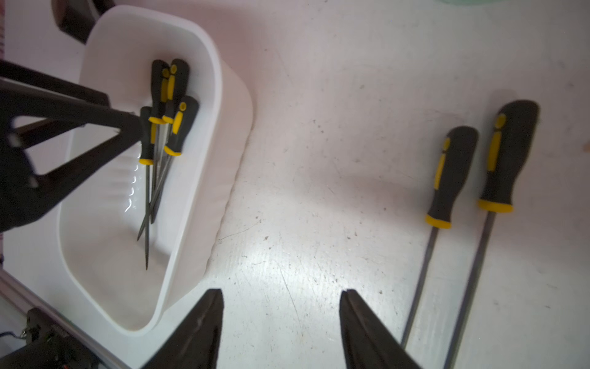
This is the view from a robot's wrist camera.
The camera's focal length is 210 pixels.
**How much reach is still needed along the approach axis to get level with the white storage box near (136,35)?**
0.174 meters.

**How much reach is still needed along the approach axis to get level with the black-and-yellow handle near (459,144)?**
0.067 meters.

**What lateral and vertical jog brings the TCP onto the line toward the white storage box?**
0.146 meters to the left / 0.119 meters up.

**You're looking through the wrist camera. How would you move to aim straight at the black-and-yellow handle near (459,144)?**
0.110 meters to the right / 0.051 meters up.

